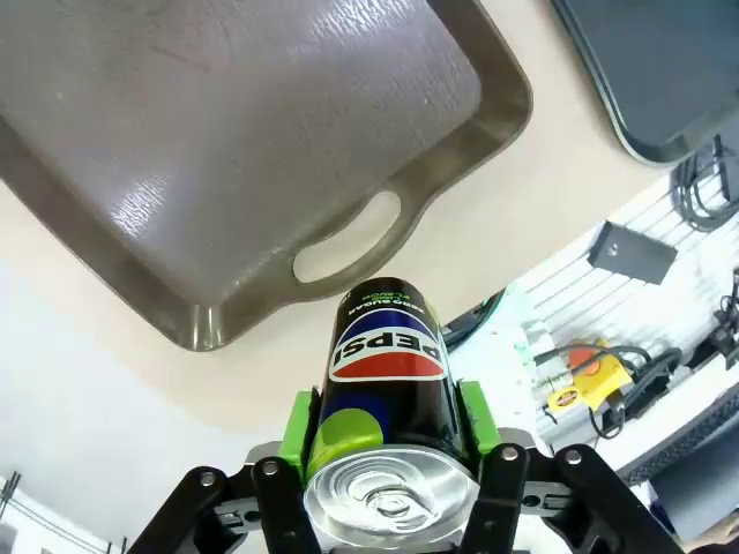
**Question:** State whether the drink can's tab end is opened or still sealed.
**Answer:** The can is still sealed.

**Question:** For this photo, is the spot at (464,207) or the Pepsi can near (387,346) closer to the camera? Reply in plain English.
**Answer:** It looks like the Pepsi can near (387,346) is nearer.

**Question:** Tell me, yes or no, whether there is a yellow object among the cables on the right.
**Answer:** Yes, there is a yellow object among the cables on the right.

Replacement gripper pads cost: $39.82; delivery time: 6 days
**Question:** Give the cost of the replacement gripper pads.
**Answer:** $39.82

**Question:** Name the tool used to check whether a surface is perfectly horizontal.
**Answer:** A spirit level

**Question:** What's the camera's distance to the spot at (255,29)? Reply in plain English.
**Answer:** About 195 mm from the camera.

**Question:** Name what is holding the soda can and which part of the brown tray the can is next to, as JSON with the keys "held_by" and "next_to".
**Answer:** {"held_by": "gripper", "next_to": "tray handle"}

